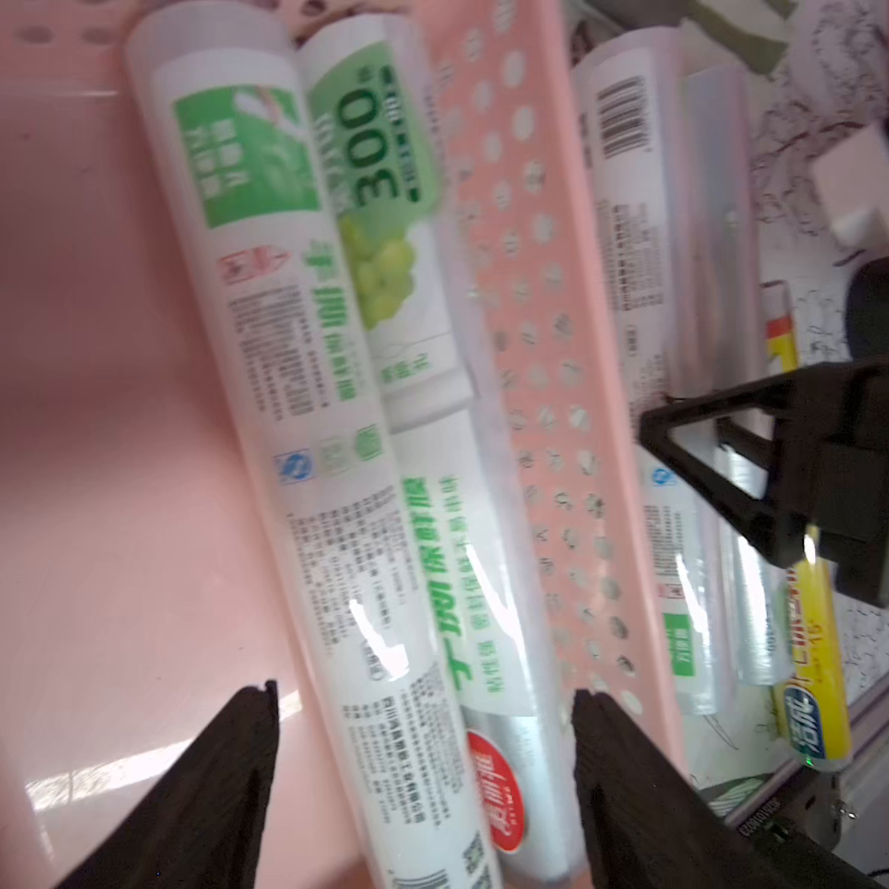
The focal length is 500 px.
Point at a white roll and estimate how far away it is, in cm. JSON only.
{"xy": [207, 53], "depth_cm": 13.0}
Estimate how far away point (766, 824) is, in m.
0.35
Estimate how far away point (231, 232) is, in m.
0.14
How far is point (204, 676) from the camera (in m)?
0.17
